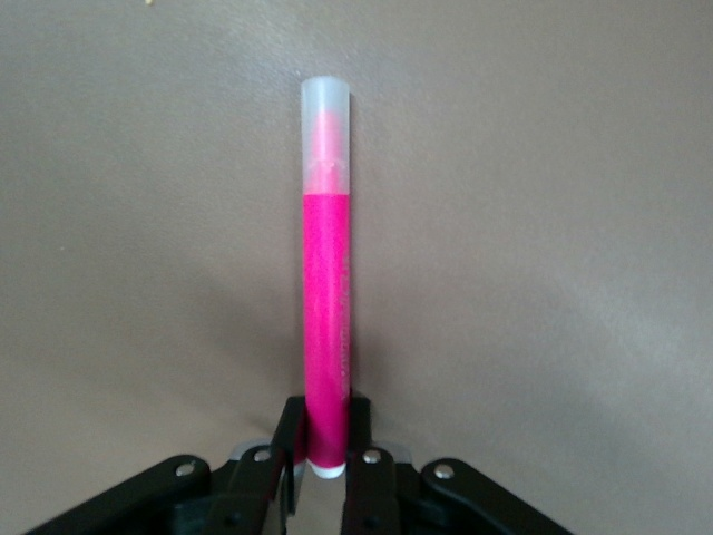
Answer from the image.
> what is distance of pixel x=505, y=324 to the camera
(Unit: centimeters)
14.9 centimeters
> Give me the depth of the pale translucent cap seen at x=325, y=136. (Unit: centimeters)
13.0 centimeters
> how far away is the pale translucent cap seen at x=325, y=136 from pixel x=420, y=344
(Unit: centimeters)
7.7 centimeters
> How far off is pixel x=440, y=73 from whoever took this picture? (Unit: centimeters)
13.9 centimeters
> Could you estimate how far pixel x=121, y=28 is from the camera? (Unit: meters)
0.142 meters
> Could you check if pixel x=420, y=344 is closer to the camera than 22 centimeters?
yep
